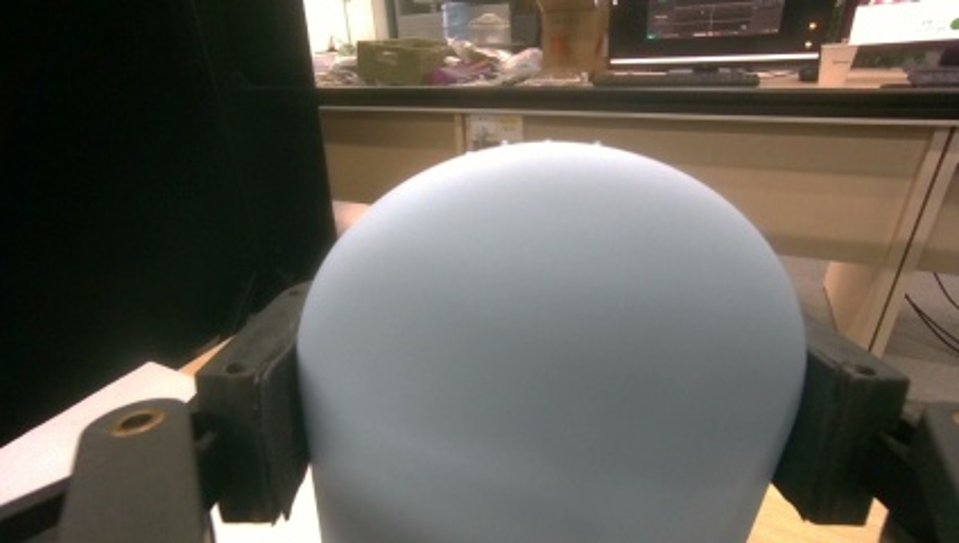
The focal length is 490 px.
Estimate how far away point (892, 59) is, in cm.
136.5
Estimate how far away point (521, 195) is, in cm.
6.8
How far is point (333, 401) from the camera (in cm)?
7.3
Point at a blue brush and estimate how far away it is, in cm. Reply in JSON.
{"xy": [553, 340], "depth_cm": 6.4}
